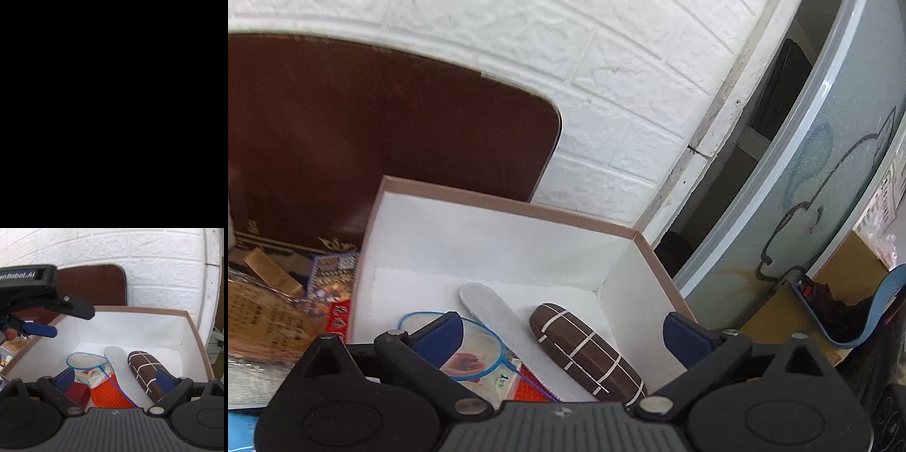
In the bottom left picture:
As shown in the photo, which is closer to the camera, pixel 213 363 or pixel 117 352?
pixel 117 352

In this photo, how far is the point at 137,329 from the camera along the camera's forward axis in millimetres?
343

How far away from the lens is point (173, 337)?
1.064 feet

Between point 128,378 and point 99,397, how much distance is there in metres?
0.07

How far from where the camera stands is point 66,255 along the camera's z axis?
34.2 centimetres

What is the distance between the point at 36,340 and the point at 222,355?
1.64 meters

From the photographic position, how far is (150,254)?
291 mm

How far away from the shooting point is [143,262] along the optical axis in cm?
30.7

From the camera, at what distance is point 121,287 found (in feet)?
1.01

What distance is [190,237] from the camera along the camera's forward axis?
0.23 meters

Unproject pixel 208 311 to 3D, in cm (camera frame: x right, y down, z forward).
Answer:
(25.4, -7.5, 29.9)

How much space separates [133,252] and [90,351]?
11.31 inches

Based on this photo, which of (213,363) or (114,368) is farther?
(213,363)

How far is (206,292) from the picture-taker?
27.9 centimetres

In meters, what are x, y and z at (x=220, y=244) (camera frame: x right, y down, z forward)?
(0.258, -0.229, 0.198)

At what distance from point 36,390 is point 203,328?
1.295ft

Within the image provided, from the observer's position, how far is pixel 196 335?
0.698ft

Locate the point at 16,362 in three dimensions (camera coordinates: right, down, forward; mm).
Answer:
(-164, 40, 198)

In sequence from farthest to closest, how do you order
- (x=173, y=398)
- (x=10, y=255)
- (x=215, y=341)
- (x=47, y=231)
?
(x=215, y=341)
(x=10, y=255)
(x=47, y=231)
(x=173, y=398)

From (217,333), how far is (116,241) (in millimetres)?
958

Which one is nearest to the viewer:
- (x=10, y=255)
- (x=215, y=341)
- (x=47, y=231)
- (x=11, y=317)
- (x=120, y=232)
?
(x=11, y=317)

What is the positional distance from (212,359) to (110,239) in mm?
1162

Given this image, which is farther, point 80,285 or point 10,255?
point 10,255
